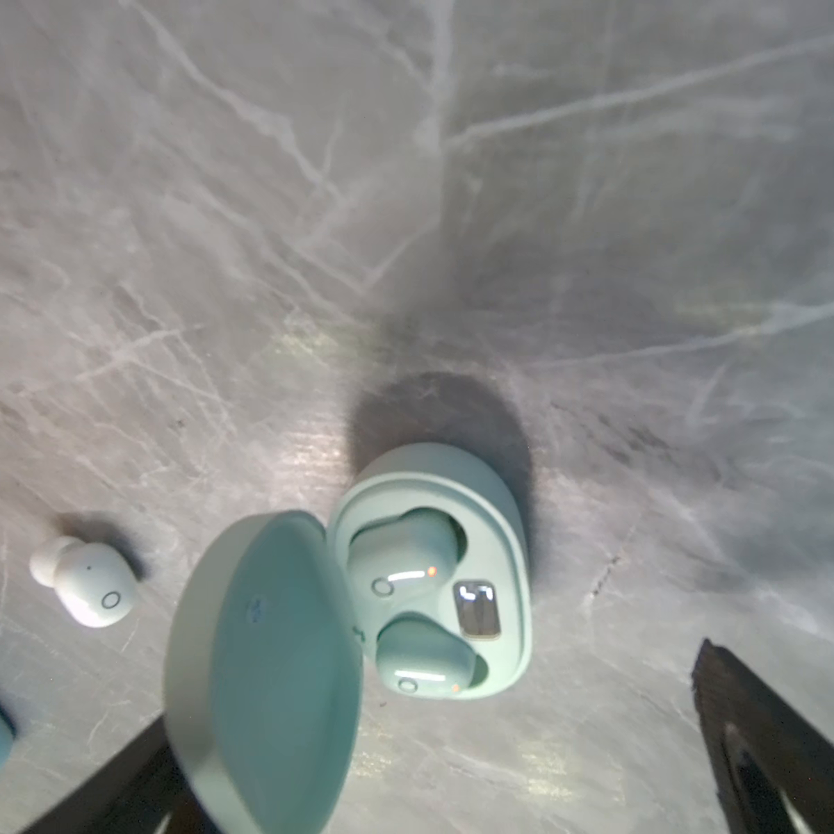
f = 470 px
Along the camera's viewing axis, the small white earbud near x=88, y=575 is 12.0 cm out.
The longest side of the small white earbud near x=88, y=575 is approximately 2.7 cm.
